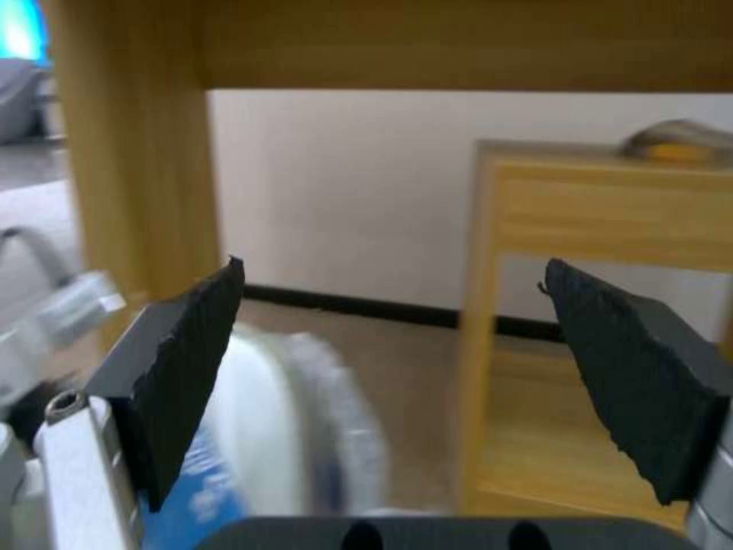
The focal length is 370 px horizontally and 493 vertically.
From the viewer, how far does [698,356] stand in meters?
0.08

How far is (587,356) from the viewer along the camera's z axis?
105mm

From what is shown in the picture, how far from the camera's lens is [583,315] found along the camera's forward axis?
4.19 inches

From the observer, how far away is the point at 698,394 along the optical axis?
7.3 centimetres

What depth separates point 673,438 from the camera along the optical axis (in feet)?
0.26

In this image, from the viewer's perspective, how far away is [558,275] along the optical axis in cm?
11.9

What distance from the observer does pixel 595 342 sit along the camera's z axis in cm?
10.1

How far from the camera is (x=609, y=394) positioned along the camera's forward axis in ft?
0.32

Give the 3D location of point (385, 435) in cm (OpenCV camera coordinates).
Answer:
(3.6, 25.3, 77.1)

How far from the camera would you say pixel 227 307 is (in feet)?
0.36
